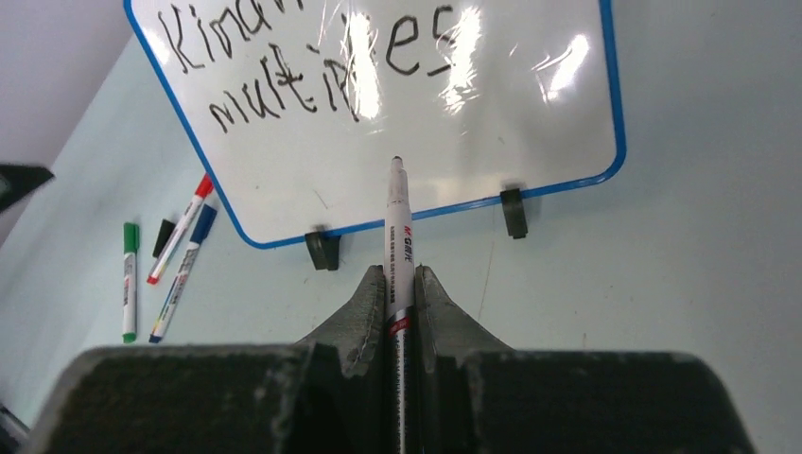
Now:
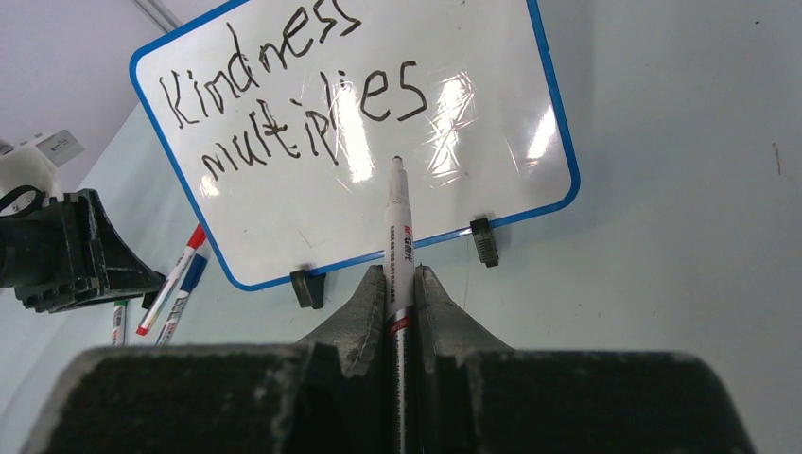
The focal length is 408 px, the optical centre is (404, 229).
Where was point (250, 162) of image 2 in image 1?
[261, 114]
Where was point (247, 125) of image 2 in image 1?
[258, 72]
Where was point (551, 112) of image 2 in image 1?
[604, 71]
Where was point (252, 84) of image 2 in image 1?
[263, 25]
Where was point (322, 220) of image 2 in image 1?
[340, 181]
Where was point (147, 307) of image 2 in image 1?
[157, 256]
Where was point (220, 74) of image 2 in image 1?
[227, 11]
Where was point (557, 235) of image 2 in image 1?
[591, 210]
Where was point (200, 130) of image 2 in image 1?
[207, 75]
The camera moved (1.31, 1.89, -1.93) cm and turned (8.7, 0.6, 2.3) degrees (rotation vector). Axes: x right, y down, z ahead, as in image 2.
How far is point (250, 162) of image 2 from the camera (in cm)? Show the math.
Same point in image 1: (261, 114)
Lens distortion: small
Without the rotation = (261, 114) rotated by (-8.7, -0.6, -2.3) degrees = (257, 184)
Shift in y = 184 - 162 = 22 px
Pixels from centre = 184 - 229 = -45 px
Depth = (focal length · move down - pixels from centre · move ahead) / shift = (408 · 1.89 - (-45) · (-1.93)) / 22 = (771.12 - 86.85) / 22 = 684.27 / 22 = 31.1 cm
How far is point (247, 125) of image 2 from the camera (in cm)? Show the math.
Same point in image 1: (258, 72)
Lens distortion: small
Without the rotation = (258, 72) rotated by (-8.7, -0.6, -2.3) degrees = (255, 145)
Shift in y = 145 - 125 = 20 px
Pixels from centre = 145 - 229 = -84 px
Depth = (focal length · move down - pixels from centre · move ahead) / shift = (408 · 1.89 - (-84) · (-1.93)) / 20 = (771.12 - 162.12) / 20 = 609 / 20 = 30.4 cm
